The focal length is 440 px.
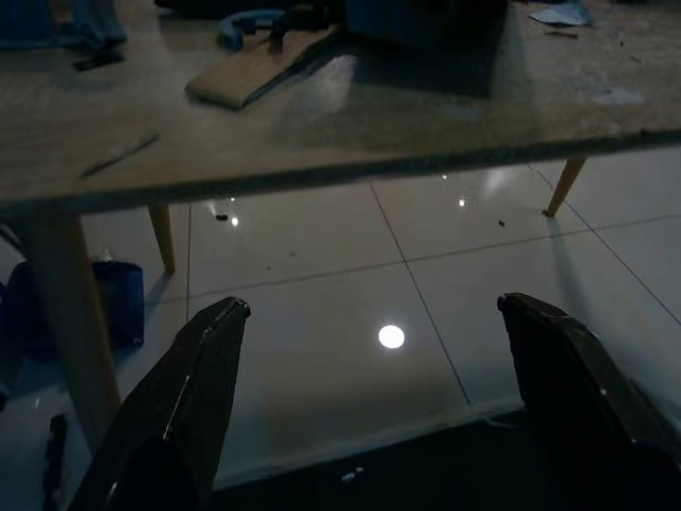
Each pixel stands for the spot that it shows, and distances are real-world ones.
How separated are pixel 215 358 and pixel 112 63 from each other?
0.315 meters

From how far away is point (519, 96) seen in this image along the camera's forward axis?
0.934 feet

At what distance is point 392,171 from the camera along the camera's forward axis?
0.748 ft

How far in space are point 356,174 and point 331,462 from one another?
0.754 metres

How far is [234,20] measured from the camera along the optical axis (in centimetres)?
34.9

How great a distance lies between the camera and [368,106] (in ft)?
0.879

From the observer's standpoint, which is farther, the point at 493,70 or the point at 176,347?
the point at 493,70

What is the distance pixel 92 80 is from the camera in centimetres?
29.9

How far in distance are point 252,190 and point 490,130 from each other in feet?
0.448

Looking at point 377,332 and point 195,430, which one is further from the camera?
point 377,332

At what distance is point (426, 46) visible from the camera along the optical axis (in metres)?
0.310

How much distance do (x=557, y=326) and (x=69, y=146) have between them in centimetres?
25.9

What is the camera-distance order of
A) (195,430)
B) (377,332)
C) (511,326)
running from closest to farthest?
(195,430), (511,326), (377,332)

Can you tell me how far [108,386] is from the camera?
478 millimetres

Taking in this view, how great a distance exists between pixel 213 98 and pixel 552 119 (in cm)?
20.9

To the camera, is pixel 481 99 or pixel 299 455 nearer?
pixel 481 99

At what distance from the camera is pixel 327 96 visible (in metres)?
0.281

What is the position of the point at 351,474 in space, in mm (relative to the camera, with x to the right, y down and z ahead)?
(13, 418, 822)

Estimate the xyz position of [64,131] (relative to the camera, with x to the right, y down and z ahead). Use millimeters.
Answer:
(-162, -70, 253)

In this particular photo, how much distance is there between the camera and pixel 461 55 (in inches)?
12.87

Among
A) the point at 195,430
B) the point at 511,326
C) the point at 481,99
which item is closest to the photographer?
the point at 195,430

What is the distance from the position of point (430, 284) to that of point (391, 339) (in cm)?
20.0

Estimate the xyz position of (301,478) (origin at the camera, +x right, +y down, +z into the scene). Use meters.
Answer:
(-0.080, 0.423, 0.816)
